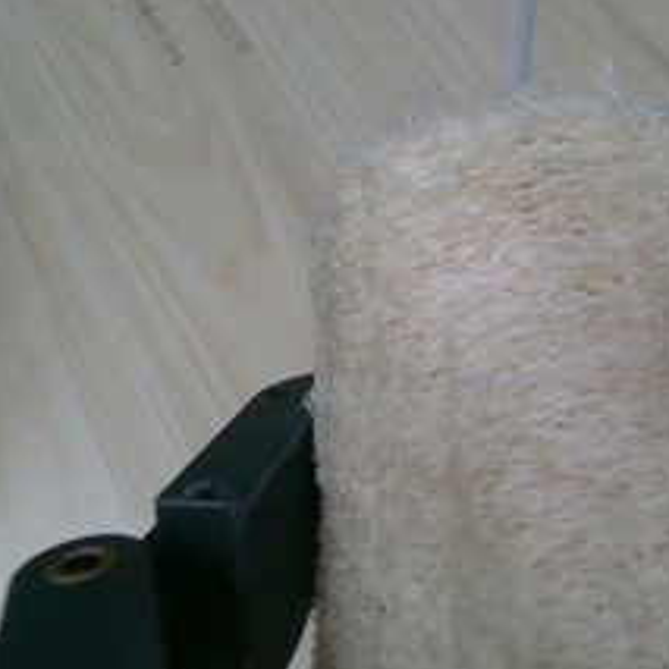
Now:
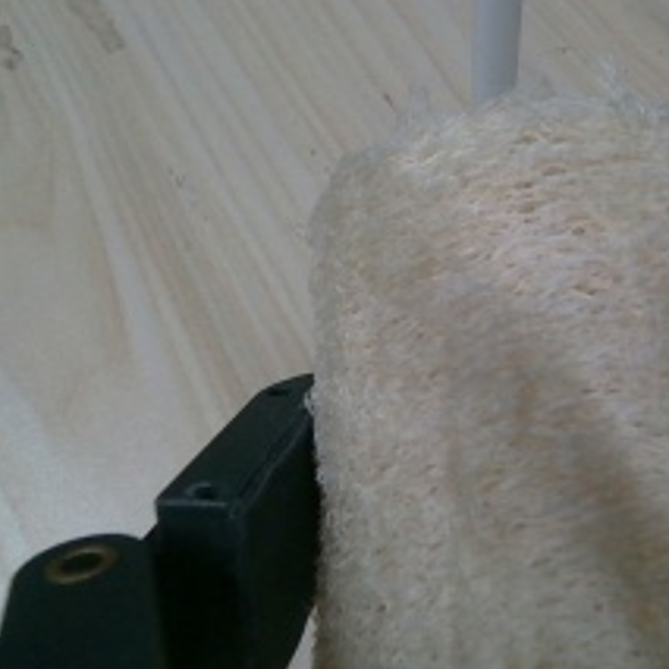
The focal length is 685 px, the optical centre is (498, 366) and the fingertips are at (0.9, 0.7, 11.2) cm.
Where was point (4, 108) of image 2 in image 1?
[173, 91]
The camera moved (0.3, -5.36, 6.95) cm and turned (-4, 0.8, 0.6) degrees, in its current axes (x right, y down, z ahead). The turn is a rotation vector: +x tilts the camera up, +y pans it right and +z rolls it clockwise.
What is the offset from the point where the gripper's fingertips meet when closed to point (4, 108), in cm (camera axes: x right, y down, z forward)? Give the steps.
Match in image 1: (173, 91)
Lens distortion: small
With the camera's turn undone = (173, 91) rotated by (4, -0.8, -0.6) degrees = (148, 35)
Shift in x = 148 - 4 = 144 px
Pixels from centre = 148 - 498 = -350 px
Depth = (focal length × move right - pixels from centre × move ahead) / shift = (685 × 0.3 - (-350) × 6.95) / 144 = (205.5 - (-2432.5)) / 144 = 2638 / 144 = 18.3 cm
Right of the camera = (x - centre x) × depth / focal length = (4 - 498) × 18.3 / 685 = -13.2 cm
Down from the camera = (y - centre y) × depth / focal length = (108 - 366) × 18.3 / 685 = -6.9 cm
Offset = (right, down, depth) - fingertips = (-13.2, -6.9, 18.3) - (0.9, 0.7, 11.2) = (-14.1, -7.6, 7.1) cm
Would the fingertips close on that exact spot? no
